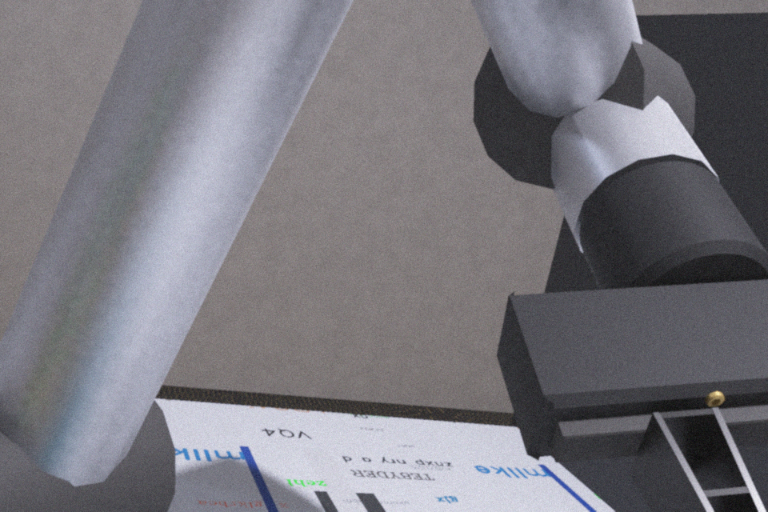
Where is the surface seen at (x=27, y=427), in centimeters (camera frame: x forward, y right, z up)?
(27.6, -11.0, -5.3)

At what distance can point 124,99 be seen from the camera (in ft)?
0.80

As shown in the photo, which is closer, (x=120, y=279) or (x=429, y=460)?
(x=120, y=279)

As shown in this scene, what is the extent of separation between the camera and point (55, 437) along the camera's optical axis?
0.28m

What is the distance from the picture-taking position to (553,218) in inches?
133.41

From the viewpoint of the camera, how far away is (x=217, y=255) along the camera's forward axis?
0.891 feet

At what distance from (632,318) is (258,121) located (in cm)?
12.1

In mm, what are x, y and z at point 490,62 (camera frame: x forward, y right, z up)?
(350, 42, 76)

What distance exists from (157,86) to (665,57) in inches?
8.52

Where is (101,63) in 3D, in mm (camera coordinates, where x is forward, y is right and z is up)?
(2695, -854, 581)

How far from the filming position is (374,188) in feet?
10.18

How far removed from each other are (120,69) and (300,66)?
0.05 metres

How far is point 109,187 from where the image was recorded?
0.25m

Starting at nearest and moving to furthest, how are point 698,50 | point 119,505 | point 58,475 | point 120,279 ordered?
point 120,279 → point 58,475 → point 119,505 → point 698,50

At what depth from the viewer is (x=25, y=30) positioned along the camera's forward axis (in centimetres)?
260.0

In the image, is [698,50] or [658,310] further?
[698,50]

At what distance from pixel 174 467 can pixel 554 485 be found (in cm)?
44.9

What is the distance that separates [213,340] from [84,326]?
2.82 m

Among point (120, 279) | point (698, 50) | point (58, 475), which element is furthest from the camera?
point (698, 50)

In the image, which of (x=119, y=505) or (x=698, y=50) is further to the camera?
(x=698, y=50)

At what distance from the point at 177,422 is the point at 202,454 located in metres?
0.06

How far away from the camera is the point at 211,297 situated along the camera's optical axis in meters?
2.99

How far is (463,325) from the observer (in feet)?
11.02
